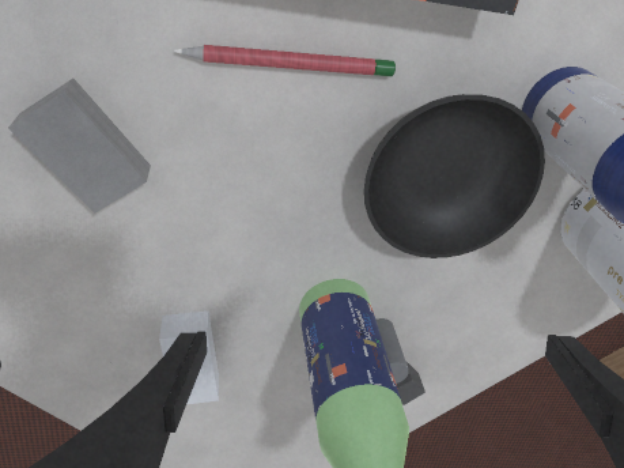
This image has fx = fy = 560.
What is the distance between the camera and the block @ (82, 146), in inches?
Depth: 12.2in.
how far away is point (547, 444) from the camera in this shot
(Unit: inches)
84.7in or so.
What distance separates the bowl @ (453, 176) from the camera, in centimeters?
It's 36.9cm away.
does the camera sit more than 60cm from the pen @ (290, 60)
nope
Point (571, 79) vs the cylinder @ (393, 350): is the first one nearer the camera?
yep
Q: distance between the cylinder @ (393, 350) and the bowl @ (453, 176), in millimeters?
About 135mm apart.
